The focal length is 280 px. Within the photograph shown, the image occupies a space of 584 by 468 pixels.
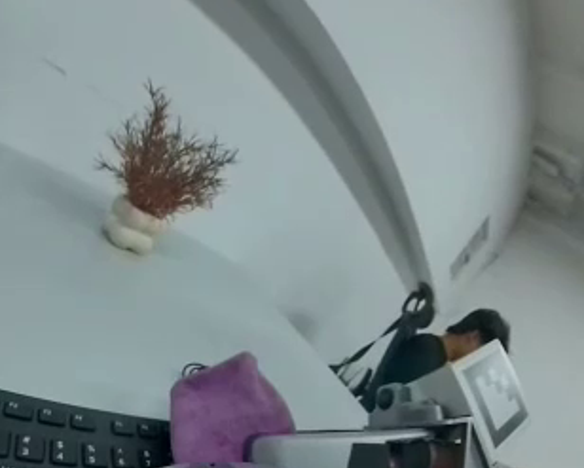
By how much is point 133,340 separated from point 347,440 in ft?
0.77

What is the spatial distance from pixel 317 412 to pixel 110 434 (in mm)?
403

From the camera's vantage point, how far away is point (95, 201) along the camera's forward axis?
0.60 metres

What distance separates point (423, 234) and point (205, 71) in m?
1.49

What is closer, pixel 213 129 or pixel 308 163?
pixel 213 129

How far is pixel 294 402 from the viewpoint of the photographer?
40.7cm

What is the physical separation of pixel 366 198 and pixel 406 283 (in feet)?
3.76

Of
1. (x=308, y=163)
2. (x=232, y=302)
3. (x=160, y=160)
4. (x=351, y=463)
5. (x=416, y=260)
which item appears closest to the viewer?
(x=351, y=463)

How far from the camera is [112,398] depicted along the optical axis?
0.536 feet

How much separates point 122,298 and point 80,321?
0.10m

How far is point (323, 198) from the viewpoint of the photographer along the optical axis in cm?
134.3

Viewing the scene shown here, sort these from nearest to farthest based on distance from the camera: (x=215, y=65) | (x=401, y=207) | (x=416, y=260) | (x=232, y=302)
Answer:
(x=232, y=302) → (x=215, y=65) → (x=401, y=207) → (x=416, y=260)

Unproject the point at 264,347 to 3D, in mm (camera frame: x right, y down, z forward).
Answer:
(-47, 219, 531)

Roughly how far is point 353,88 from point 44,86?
0.92 meters

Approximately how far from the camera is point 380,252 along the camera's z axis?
1.89 meters

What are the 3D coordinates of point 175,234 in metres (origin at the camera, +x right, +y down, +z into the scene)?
(-0.360, -0.013, 0.865)

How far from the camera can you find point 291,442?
126mm

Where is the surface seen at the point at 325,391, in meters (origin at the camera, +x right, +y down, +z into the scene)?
(0.087, 0.329, 0.566)

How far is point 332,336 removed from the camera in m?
2.02

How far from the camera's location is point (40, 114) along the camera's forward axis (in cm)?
54.5

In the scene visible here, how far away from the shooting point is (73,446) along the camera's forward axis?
0.09 metres

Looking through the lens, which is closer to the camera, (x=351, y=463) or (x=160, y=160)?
(x=351, y=463)

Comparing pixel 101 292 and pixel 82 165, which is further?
pixel 82 165
